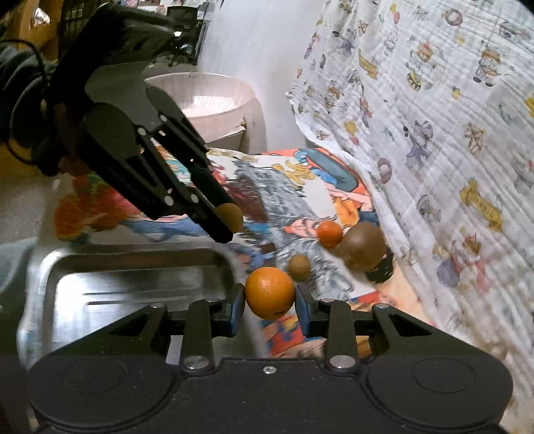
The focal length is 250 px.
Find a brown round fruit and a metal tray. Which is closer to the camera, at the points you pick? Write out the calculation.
Brown round fruit: at (299, 267), depth: about 25.7 cm
Metal tray: at (89, 286), depth: about 18.5 cm
Depths: 18.5 < 25.7
Closer: metal tray
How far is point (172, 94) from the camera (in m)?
0.979
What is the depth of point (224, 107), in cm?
101.4
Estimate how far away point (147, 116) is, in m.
0.160
